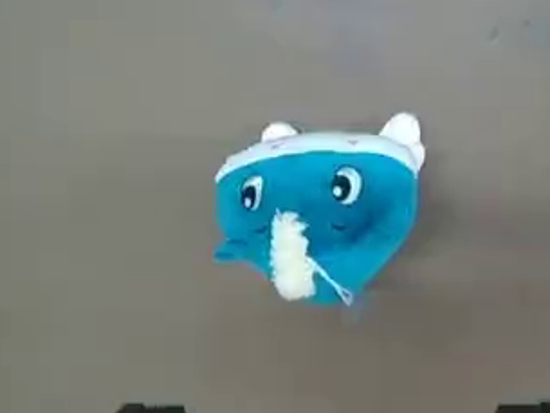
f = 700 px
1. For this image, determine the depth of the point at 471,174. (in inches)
23.2 in
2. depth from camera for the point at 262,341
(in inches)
25.7 in
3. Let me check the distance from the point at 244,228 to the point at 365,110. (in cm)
19.5 cm
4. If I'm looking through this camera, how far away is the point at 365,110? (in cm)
59.5 cm
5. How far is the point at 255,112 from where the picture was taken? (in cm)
61.2 cm
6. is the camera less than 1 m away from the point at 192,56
Yep
